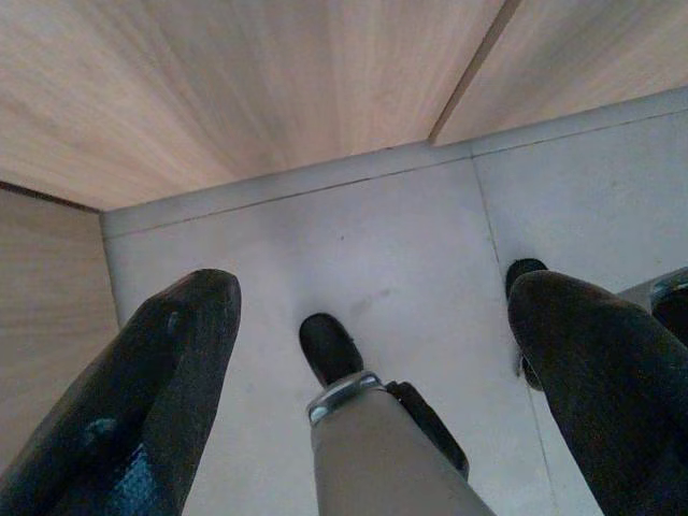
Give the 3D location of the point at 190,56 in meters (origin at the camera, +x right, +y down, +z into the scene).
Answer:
(-0.104, -0.135, 0.293)

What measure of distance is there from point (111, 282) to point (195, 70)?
17.15 inches

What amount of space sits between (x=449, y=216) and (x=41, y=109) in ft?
1.68

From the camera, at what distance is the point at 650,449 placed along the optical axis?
2.41 inches

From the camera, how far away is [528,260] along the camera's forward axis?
2.137 ft

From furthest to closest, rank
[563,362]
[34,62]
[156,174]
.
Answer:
[156,174] → [34,62] → [563,362]

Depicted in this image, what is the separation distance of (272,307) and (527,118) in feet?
1.46

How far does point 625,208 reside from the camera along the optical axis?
665mm

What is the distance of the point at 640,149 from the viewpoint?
0.67m

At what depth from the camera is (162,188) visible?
56.6 cm

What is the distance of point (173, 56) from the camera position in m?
0.29

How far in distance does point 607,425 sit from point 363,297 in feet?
1.91

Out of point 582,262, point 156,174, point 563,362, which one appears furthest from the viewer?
point 582,262

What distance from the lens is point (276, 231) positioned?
648 millimetres

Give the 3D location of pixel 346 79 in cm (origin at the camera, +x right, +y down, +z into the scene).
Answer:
(0.1, -15.5, 38.1)

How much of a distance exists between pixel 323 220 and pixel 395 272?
0.433 ft

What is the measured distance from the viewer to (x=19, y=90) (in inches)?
11.30

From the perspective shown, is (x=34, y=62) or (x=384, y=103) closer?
(x=34, y=62)

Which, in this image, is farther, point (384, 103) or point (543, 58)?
point (384, 103)

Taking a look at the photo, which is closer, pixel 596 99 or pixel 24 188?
pixel 24 188

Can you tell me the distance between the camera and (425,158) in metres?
0.66

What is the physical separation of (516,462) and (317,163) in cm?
53.7

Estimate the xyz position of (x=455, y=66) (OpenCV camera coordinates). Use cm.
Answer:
(10.2, -17.6, 40.3)
